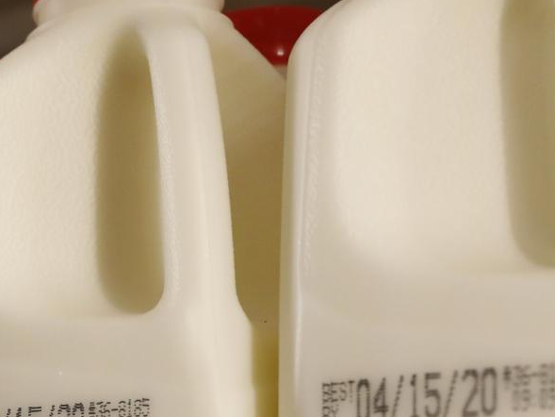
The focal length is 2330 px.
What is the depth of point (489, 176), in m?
0.458
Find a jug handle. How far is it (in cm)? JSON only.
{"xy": [189, 167], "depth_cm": 47.6}
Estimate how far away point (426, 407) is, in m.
0.448
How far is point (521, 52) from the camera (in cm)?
46.5
